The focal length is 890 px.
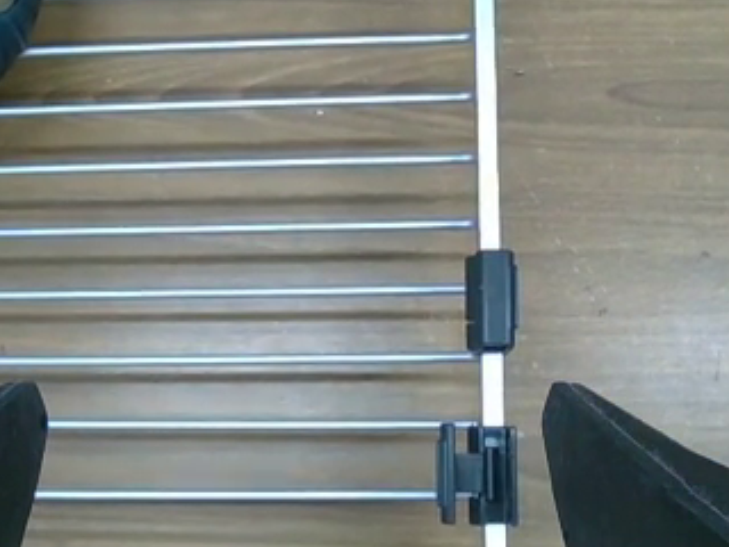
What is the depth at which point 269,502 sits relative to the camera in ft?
1.137

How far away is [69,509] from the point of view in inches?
13.67

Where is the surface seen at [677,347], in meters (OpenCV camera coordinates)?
(0.123, 0.029, 0.355)

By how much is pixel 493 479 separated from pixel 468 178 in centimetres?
14.2

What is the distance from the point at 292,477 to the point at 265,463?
1.2 centimetres

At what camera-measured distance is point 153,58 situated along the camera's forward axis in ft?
1.249

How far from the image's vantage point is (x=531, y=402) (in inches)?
13.87

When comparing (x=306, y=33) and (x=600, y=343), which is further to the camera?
(x=306, y=33)

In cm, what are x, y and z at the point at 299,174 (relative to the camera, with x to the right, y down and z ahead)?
(-2.7, -4.1, 37.0)

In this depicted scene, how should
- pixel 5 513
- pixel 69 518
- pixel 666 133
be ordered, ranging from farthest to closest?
pixel 666 133 → pixel 69 518 → pixel 5 513

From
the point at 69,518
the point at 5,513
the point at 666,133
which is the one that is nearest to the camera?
the point at 5,513

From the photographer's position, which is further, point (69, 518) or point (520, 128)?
point (520, 128)

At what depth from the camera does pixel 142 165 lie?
1.214ft

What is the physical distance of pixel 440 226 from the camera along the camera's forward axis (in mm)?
364

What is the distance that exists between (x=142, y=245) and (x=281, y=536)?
131mm

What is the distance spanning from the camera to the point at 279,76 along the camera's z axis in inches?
14.87

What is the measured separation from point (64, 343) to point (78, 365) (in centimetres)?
1.1

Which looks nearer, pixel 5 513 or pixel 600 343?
pixel 5 513

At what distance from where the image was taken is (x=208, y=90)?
1.238ft

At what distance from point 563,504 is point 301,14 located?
28.9 centimetres

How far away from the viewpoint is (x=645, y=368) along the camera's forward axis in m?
0.354

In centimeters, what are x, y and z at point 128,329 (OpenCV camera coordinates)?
(-9.6, 2.3, 36.0)

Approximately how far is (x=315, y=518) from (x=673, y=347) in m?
0.156
